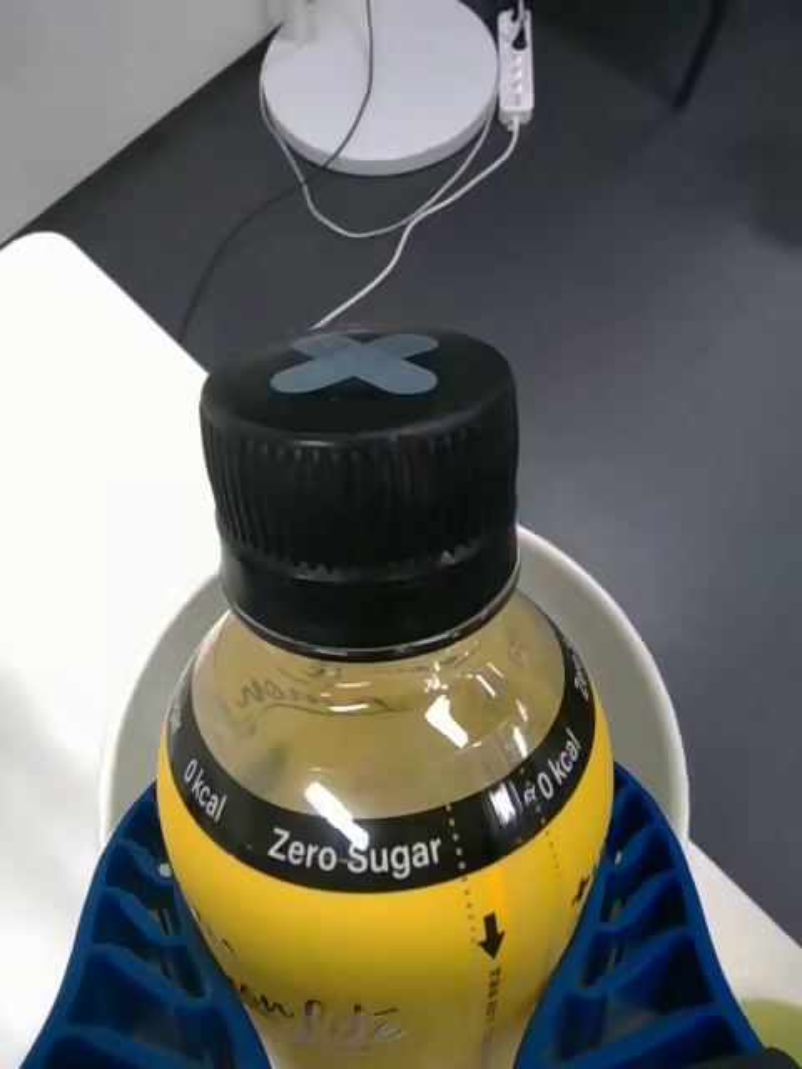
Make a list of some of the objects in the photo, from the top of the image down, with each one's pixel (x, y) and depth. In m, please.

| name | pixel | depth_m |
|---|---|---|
| white cable | [515, 27] | 1.560 |
| white power strip | [515, 49] | 1.547 |
| white round base | [435, 86] | 1.509 |
| white bowl | [640, 712] | 0.245 |

